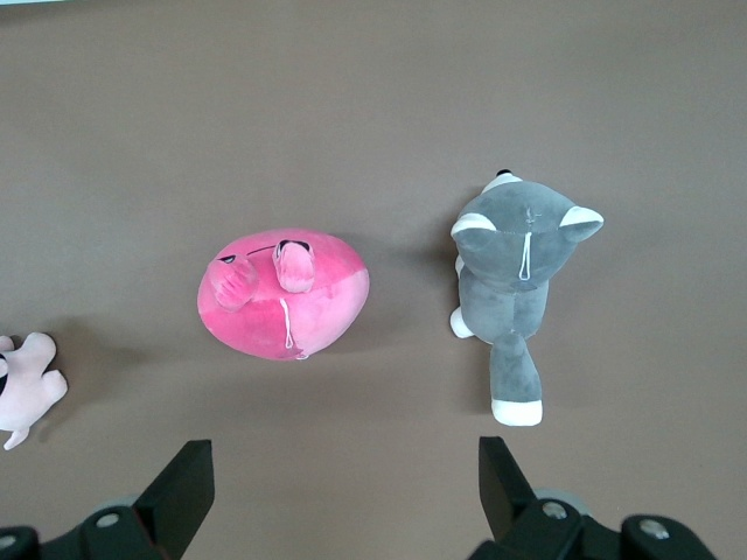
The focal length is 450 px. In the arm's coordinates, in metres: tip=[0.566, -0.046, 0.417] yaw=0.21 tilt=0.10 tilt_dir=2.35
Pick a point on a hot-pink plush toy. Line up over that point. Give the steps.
Hot-pink plush toy: at (286, 294)
Where the gripper would land: (383, 318)
Offset right in the picture ≈ -0.086 m
Offset up in the picture ≈ 0.041 m
Picture right, in the arm's axes = (cos(yaw), sin(yaw)) = (cos(0.21), sin(0.21)) = (0.978, 0.208)
Picture up, in the arm's axes = (-sin(yaw), cos(yaw)) = (-0.208, 0.978)
Move = offset right × picture right + offset up × picture up = -0.086 × (0.978, 0.208) + 0.041 × (-0.208, 0.978) = (-0.093, 0.022) m
Goal = tip + move = (0.566, -0.046) + (-0.093, 0.022) = (0.473, -0.024) m
Length of the move = √((-0.093)² + 0.022²) = 0.096 m
Lined up to begin with (within 0.02 m)? 0.096 ≥ 0.02, so no
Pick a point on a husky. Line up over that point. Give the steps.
Husky: at (514, 280)
Where the gripper would land: (383, 318)
Offset right in the picture ≈ 0.135 m
Offset up in the picture ≈ 0.052 m
Picture right, in the arm's axes = (cos(yaw), sin(yaw)) = (cos(0.21), sin(0.21)) = (0.978, 0.208)
Picture up, in the arm's axes = (-sin(yaw), cos(yaw)) = (-0.208, 0.978)
Move = offset right × picture right + offset up × picture up = 0.135 × (0.978, 0.208) + 0.052 × (-0.208, 0.978) = (0.121, 0.079) m
Goal = tip + move = (0.566, -0.046) + (0.121, 0.079) = (0.687, 0.033) m
Length of the move = √(0.121² + 0.079²) = 0.145 m
Lined up to begin with (within 0.02 m)? 0.145 ≥ 0.02, so no
